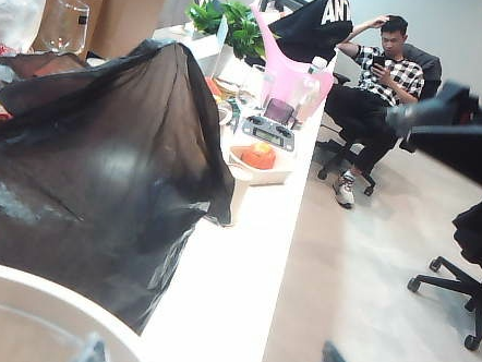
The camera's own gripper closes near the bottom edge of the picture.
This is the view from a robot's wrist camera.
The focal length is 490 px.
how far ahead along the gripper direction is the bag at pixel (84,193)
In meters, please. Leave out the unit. 0.261
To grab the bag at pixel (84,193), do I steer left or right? left
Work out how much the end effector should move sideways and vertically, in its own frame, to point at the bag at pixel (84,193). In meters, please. left by 0.130 and down by 0.130
